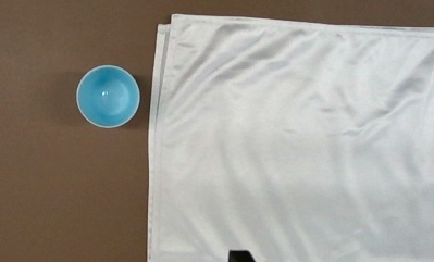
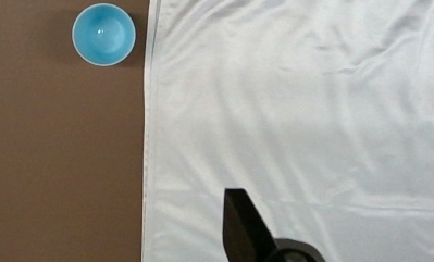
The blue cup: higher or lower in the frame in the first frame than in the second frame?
lower
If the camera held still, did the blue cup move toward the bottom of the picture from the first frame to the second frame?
no
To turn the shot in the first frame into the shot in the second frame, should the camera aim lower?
yes
